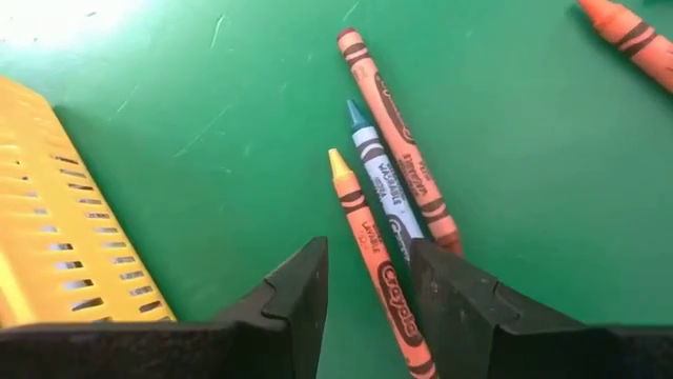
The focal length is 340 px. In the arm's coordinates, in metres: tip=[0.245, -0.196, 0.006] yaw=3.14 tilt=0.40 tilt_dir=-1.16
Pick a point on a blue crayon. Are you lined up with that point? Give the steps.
Blue crayon: at (380, 180)
Going straight down, the gripper lands at: (372, 249)
Offset right in the image ≈ 0.003 m
Offset up in the image ≈ 0.023 m
Image right, in the arm's axes = (cos(yaw), sin(yaw)) = (cos(3.14), sin(3.14)) = (-1.000, 0.002)
Image up, in the arm's axes = (-sin(yaw), cos(yaw)) = (-0.002, -1.000)
Move = offset right × image right + offset up × image up = 0.003 × (-1.000, 0.002) + 0.023 × (-0.002, -1.000) = (-0.003, -0.023) m
Goal = tip + move = (0.245, -0.196) + (-0.003, -0.023) = (0.242, -0.219) m
Distance to move = √((-0.003)² + (-0.023)²) = 0.023 m
Lined up (within 0.02 m)? 0.023 ≥ 0.02, so no
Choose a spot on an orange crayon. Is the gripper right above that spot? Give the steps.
Orange crayon: at (362, 227)
Going straight down, the gripper lands at: (372, 249)
Offset right in the image ≈ -0.003 m
Offset up in the image ≈ 0.007 m
Image right, in the arm's axes = (cos(yaw), sin(yaw)) = (cos(3.14), sin(3.14)) = (-1.000, 0.002)
Image up, in the arm's axes = (-sin(yaw), cos(yaw)) = (-0.002, -1.000)
Move = offset right × image right + offset up × image up = -0.003 × (-1.000, 0.002) + 0.007 × (-0.002, -1.000) = (0.003, -0.007) m
Goal = tip + move = (0.245, -0.196) + (0.003, -0.007) = (0.248, -0.203) m
Distance to move = √(0.003² + (-0.007)²) = 0.008 m
Lined up (within 0.02 m)? 0.008 < 0.02, so yes
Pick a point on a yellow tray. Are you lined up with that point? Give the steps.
Yellow tray: at (53, 232)
Going straight down, the gripper lands at: (372, 249)
Offset right in the image ≈ -0.100 m
Offset up in the image ≈ 0.006 m
Image right, in the arm's axes = (cos(yaw), sin(yaw)) = (cos(3.14), sin(3.14)) = (-1.000, 0.002)
Image up, in the arm's axes = (-sin(yaw), cos(yaw)) = (-0.002, -1.000)
Move = offset right × image right + offset up × image up = -0.100 × (-1.000, 0.002) + 0.006 × (-0.002, -1.000) = (0.100, -0.006) m
Goal = tip + move = (0.245, -0.196) + (0.100, -0.006) = (0.345, -0.202) m
Distance to move = √(0.100² + (-0.006)²) = 0.100 m
Lined up (within 0.02 m)? 0.100 ≥ 0.02, so no
